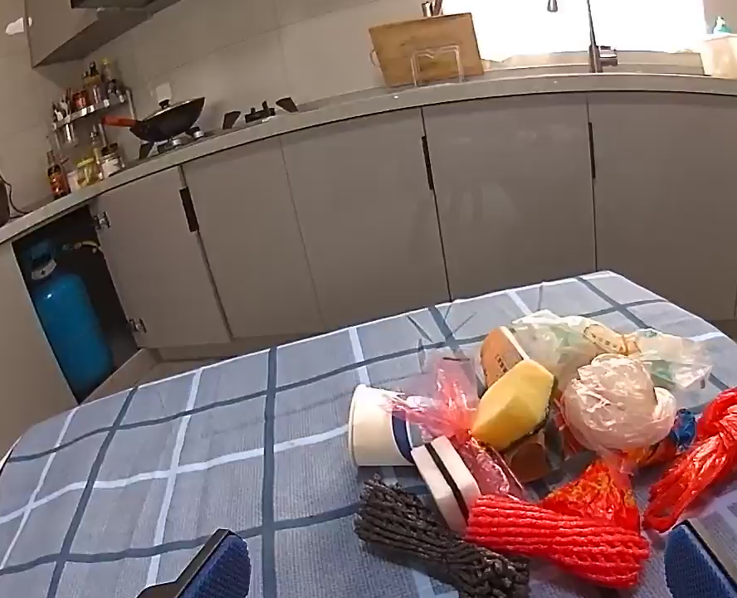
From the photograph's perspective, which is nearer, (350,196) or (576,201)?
(576,201)

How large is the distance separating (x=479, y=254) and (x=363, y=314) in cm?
41.9

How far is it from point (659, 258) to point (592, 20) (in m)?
0.830

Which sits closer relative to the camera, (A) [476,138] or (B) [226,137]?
(A) [476,138]

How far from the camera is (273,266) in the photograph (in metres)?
1.637

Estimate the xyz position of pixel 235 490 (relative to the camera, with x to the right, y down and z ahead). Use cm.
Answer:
(-12.0, 16.1, 41.5)

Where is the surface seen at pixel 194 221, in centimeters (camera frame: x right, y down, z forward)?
(-58.8, -27.5, 165.7)

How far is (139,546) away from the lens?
369 mm

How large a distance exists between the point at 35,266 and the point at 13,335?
0.391 meters

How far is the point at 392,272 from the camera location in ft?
4.976

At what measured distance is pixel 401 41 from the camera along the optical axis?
1.617 metres

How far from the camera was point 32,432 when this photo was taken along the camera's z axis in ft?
2.004

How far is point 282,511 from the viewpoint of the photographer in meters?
0.378

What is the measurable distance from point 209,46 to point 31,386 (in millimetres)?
1502

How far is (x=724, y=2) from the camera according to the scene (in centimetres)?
126.4

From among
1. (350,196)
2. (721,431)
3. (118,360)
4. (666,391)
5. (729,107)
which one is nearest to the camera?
(721,431)

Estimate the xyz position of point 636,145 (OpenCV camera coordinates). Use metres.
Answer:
(0.657, -0.418, 1.139)

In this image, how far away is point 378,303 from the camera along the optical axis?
1577 millimetres

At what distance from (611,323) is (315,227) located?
1.113 meters

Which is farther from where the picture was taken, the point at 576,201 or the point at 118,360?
the point at 118,360

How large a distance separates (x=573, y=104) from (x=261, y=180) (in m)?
0.908

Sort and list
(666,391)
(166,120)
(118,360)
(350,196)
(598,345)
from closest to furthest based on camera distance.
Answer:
1. (666,391)
2. (598,345)
3. (350,196)
4. (166,120)
5. (118,360)

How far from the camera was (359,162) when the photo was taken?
1.407 meters
